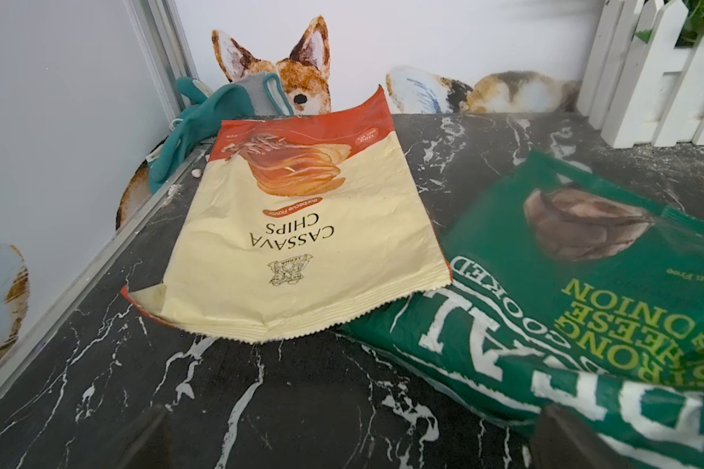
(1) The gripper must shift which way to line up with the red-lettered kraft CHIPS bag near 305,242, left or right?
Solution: Left.
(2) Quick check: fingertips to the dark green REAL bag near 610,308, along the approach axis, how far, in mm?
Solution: 90 mm.
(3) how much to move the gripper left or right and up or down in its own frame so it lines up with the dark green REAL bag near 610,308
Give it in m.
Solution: 0.128 m to the right / 0.040 m down.
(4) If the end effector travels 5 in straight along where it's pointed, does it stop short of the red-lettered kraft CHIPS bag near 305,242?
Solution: Yes.
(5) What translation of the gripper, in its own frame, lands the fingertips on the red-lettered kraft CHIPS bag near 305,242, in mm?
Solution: 40 mm to the left / 56 mm down / 178 mm forward.
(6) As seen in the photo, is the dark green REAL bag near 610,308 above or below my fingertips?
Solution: Above.
